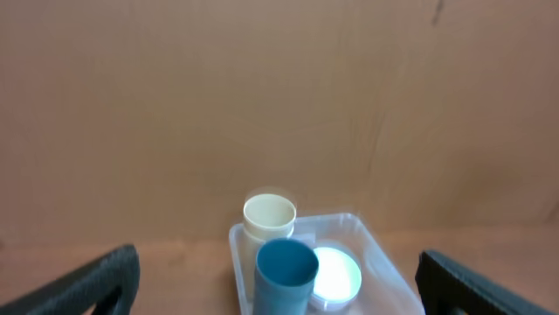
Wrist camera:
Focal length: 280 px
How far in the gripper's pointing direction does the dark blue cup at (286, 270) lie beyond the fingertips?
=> 25.8 cm more.
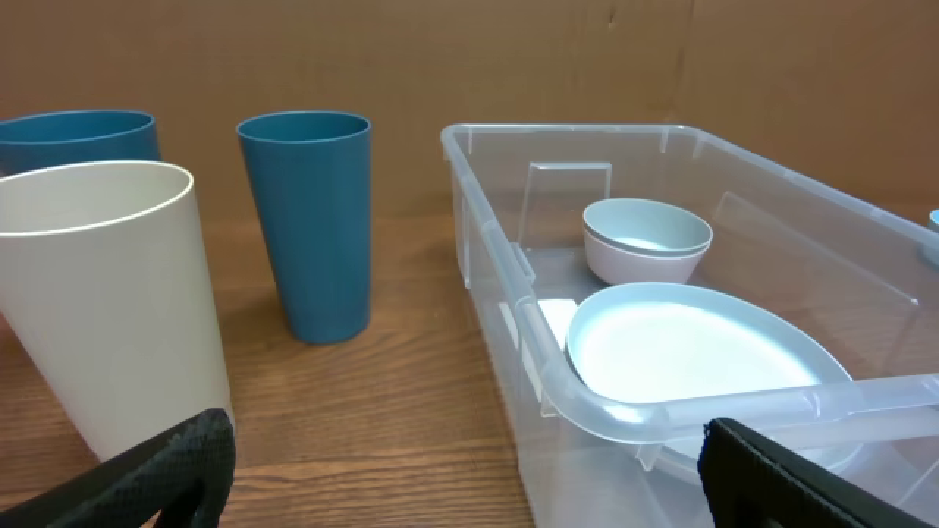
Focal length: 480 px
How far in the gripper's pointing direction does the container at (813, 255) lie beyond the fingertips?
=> 25.4 cm more.
